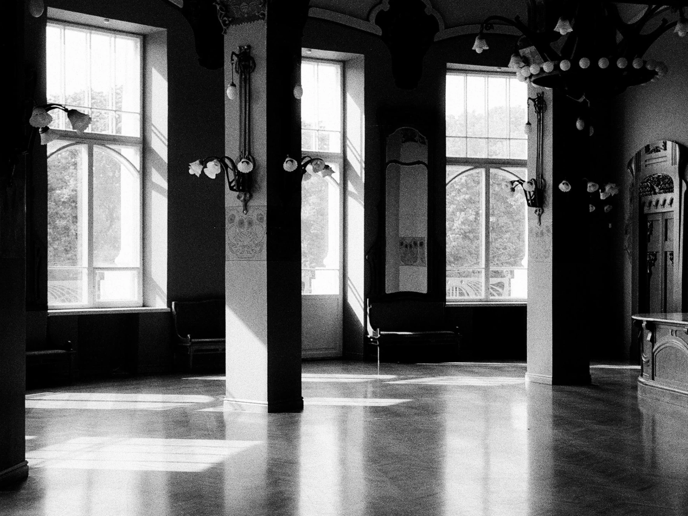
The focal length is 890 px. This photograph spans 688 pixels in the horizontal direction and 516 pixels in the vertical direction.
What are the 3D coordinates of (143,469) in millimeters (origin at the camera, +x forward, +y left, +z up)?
(6217, 1404, -1480)

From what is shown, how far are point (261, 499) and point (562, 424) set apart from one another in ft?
12.0

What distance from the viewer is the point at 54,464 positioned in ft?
20.8

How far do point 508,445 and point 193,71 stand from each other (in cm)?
707

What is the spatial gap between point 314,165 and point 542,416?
3.27 meters

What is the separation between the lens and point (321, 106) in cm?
1346

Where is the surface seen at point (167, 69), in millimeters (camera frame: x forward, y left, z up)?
(11749, 2326, 2479)

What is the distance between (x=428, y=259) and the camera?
13418 mm

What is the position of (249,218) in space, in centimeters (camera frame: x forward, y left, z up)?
(870, 93, 39)

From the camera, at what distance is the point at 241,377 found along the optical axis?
8811 millimetres

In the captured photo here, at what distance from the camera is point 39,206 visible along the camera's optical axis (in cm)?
1071

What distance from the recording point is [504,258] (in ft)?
46.7

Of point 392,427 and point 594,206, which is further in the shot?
point 594,206

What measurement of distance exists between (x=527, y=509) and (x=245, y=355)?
4.12m

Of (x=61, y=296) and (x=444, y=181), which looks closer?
(x=61, y=296)

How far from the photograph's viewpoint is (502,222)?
561 inches

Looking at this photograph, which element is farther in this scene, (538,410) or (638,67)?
(538,410)

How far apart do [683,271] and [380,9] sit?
5.72m

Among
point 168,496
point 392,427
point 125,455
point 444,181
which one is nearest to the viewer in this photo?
point 168,496

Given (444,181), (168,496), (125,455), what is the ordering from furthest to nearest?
(444,181) → (125,455) → (168,496)

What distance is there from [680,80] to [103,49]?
789cm

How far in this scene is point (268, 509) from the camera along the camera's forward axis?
205 inches

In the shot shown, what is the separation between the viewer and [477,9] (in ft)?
45.4
